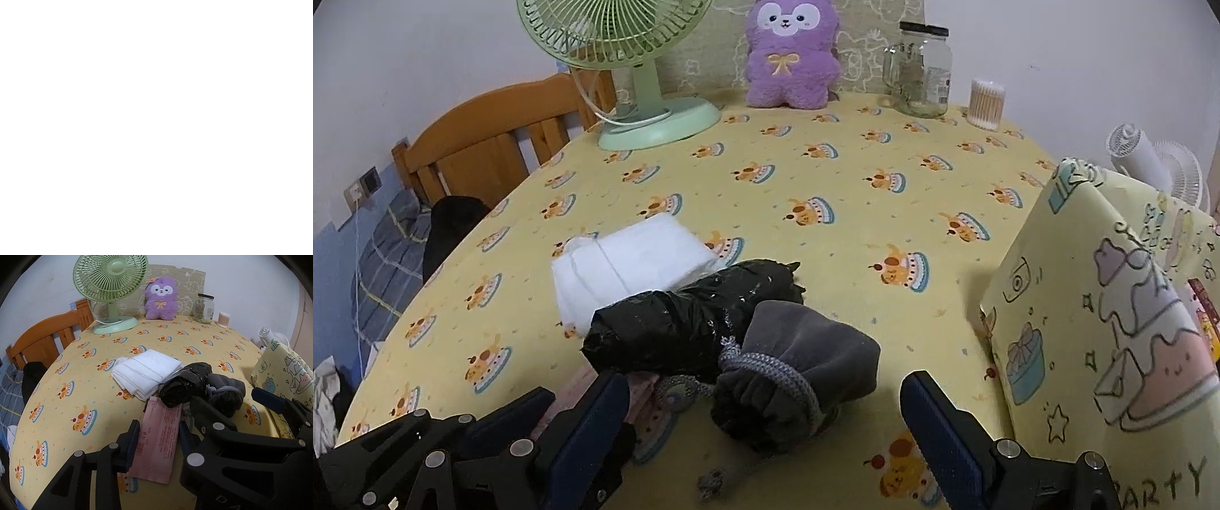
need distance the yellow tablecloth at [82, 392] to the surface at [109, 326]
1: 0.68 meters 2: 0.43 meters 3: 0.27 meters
3: 0.27 meters

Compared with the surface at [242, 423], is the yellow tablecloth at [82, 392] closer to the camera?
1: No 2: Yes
1: No

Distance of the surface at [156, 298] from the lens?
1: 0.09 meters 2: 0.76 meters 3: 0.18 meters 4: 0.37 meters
4: 0.37 meters

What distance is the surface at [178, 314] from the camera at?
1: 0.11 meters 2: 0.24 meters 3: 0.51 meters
3: 0.51 meters

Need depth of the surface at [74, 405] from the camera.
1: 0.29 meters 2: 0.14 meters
2: 0.14 meters

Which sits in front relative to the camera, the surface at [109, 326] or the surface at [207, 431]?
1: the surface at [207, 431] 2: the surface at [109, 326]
1: the surface at [207, 431]

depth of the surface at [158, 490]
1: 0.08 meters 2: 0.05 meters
1: 0.08 meters

